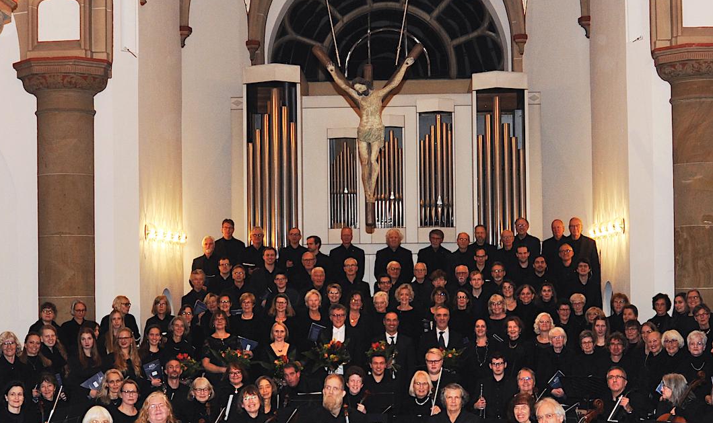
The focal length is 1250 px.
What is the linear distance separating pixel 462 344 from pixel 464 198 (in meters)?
6.91

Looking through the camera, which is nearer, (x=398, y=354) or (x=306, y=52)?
(x=398, y=354)

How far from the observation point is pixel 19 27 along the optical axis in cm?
1323

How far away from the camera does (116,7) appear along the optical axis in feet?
44.8

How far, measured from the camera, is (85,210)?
44.1ft

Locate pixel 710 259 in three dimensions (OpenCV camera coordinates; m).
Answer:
(3.52, 0.47, 12.33)

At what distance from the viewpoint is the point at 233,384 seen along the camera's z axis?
923 cm

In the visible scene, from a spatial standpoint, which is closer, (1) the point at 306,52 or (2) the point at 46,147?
(2) the point at 46,147

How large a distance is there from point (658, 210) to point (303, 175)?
6.55 metres

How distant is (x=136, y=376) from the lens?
10.0m

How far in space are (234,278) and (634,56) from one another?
187 inches

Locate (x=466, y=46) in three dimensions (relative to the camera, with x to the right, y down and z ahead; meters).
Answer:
(1.72, -2.57, 19.53)

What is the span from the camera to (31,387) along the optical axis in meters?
9.94

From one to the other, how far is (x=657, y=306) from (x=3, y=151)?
7.24m

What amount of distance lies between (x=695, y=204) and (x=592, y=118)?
3387 mm

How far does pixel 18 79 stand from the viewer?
13.7 metres

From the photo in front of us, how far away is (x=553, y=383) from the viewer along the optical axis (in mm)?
9857

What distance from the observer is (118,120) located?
13663mm

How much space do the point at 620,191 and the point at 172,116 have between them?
572 centimetres

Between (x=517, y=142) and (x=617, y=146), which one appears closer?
(x=617, y=146)

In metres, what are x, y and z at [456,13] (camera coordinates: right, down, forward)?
(1.56, -3.09, 19.58)

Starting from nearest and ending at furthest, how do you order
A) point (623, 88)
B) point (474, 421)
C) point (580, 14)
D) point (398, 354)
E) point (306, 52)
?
point (474, 421)
point (398, 354)
point (623, 88)
point (580, 14)
point (306, 52)

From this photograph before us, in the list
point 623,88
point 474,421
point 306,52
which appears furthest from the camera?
point 306,52
